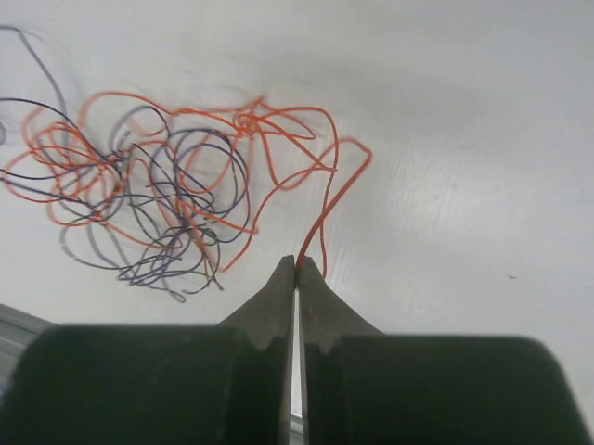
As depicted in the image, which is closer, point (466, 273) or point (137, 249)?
point (466, 273)

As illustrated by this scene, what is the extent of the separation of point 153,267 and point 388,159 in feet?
0.77

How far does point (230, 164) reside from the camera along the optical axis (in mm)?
313

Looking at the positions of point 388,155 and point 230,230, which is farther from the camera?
point 230,230

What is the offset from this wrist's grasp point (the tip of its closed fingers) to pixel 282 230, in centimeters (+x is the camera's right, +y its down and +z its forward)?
(-1.5, -1.2, 16.6)

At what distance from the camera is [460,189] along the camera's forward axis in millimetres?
289

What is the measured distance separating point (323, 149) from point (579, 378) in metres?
0.29

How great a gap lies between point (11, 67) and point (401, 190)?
369mm

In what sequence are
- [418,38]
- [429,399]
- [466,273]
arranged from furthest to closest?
[466,273]
[418,38]
[429,399]

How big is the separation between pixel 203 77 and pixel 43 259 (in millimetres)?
246

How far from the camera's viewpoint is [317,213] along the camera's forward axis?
1.012ft

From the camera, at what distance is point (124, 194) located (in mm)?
332

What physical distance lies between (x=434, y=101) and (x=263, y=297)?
243mm

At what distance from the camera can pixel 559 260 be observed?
0.940ft

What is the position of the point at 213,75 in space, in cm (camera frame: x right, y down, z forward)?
(-7.4, -12.4, 30.3)

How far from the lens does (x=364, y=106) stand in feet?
0.95

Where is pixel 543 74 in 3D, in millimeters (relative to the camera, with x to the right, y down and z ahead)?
(180, -110, 267)

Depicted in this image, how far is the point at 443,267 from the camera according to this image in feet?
0.99

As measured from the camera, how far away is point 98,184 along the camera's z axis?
335 millimetres

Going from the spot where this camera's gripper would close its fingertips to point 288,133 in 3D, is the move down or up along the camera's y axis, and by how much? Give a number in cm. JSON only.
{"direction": "up", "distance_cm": 9.2}

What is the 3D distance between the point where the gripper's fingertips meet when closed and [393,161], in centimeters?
17.6

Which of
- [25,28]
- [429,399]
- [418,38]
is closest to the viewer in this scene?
[429,399]

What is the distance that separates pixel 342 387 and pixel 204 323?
334 millimetres

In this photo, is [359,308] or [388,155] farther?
[359,308]

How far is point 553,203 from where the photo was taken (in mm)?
280

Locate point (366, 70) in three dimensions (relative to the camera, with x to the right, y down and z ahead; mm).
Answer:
(51, -120, 285)

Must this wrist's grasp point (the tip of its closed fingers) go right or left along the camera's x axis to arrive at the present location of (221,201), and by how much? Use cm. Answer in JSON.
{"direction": "left", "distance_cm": 6.9}
